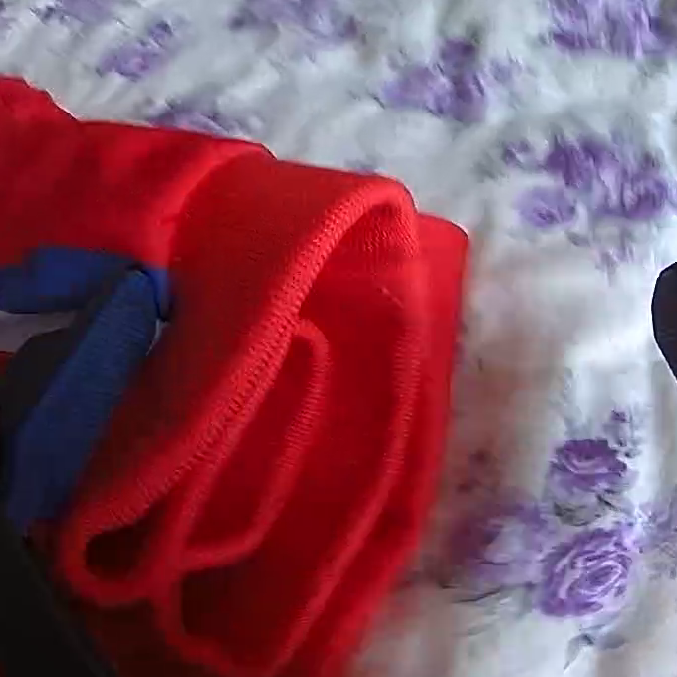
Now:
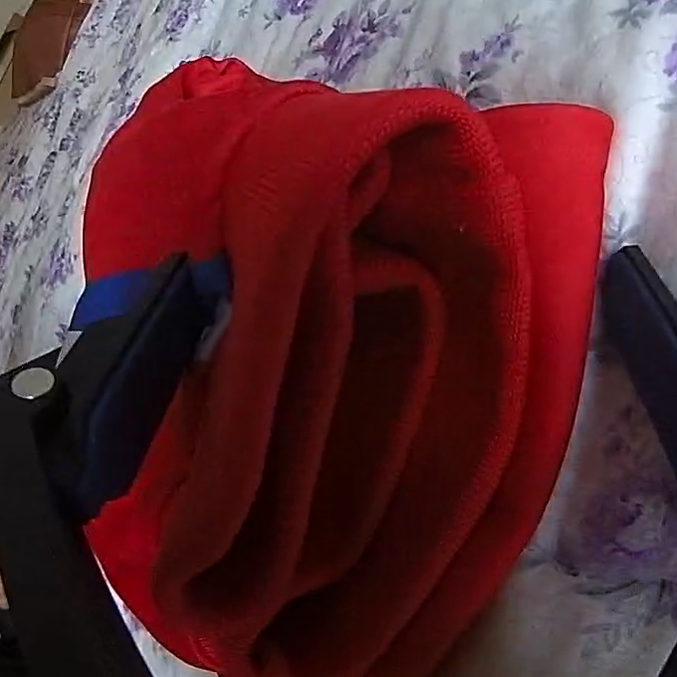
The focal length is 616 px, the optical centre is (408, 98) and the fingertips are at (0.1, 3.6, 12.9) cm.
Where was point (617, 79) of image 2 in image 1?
[475, 214]
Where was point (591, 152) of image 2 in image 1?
[456, 258]
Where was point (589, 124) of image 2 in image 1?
[463, 240]
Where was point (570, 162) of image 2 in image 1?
[444, 262]
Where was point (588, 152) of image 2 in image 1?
[455, 258]
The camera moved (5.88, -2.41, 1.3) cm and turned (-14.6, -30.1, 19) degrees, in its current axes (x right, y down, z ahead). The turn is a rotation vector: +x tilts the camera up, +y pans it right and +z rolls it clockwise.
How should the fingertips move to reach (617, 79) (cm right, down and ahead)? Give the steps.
In image 1: (475, 214)
Lens distortion: small
With the camera's turn undone = (475, 214) rotated by (14.6, 30.1, -19) degrees = (869, -35)
Parallax in x = 869 - 617 = 252 px
Pixels from centre = 869 - 408 = 461 px
Depth = (focal length * move right - pixels from centre * move ahead) / parallax = (616 * 5.88 - 461 * 1.3) / 252 = (3622.08 - 599.3) / 252 = 3022.78 / 252 = 12.0 cm
Right of the camera: about 4.3 cm
Down from the camera: about -0.4 cm
Offset = (right, down, depth) - fingertips = (4.3, -0.4, 12.0) - (0.1, 3.6, 12.9) = (4.2, -4.0, -0.9) cm
If I closed now, would that point be between the fingertips? no
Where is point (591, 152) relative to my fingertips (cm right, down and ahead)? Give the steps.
In image 1: (456, 258)
Lens distortion: small
With the camera's turn undone = (456, 258) rotated by (14.6, 30.1, -19) degrees = (855, 23)
Parallax in x = 855 - 591 = 264 px
Pixels from centre = 855 - 408 = 447 px
Depth = (focal length * move right - pixels from centre * move ahead) / parallax = (616 * 5.88 - 447 * 1.3) / 264 = (3622.08 - 581.1) / 264 = 3040.98 / 264 = 11.5 cm
Right of the camera = (x - centre x) * depth / focal length = (591 - 408) * 11.5 / 616 = 3.4 cm
Down from the camera = (y - centre y) * depth / focal length = (152 - 98) * 11.5 / 616 = 1.0 cm
Offset = (right, down, depth) - fingertips = (3.4, 1.0, 11.5) - (0.1, 3.6, 12.9) = (3.3, -2.6, -1.4) cm
If I closed now, would that point be between the fingertips? no
